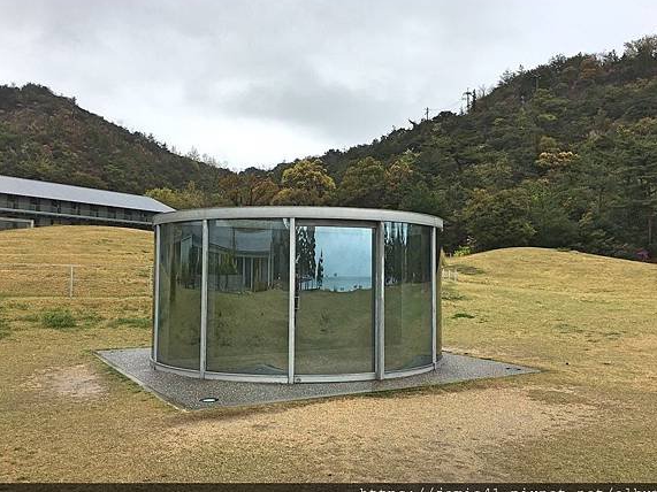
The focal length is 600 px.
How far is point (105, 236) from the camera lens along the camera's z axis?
36.4m

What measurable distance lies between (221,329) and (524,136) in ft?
198

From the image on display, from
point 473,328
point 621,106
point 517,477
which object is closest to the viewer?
point 517,477

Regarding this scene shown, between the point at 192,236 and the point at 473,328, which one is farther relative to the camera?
the point at 473,328

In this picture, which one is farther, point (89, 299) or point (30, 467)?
point (89, 299)

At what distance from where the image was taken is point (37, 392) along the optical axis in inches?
249

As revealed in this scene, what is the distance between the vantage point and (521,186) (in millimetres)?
50799

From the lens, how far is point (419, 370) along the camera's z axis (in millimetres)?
7606

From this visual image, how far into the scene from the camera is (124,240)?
35.5m

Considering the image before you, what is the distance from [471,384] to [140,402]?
3.69m

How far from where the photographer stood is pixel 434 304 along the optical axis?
7.97m

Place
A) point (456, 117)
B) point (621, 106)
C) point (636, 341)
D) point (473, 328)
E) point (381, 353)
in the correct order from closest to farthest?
point (381, 353), point (636, 341), point (473, 328), point (621, 106), point (456, 117)

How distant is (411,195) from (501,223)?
7.48m

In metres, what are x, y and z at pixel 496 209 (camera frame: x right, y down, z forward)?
(12.58, -2.71, 44.84)

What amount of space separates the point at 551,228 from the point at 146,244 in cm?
2823

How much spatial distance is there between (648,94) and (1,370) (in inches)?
2724

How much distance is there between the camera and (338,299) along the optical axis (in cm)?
697

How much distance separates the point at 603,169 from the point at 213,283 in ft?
160

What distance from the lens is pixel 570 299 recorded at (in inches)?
878

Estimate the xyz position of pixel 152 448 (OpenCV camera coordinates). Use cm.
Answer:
(-127, 147, 431)

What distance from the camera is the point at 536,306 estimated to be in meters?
19.1

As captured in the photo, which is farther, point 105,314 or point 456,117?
point 456,117

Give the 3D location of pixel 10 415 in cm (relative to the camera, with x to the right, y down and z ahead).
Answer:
(-283, 151, 530)
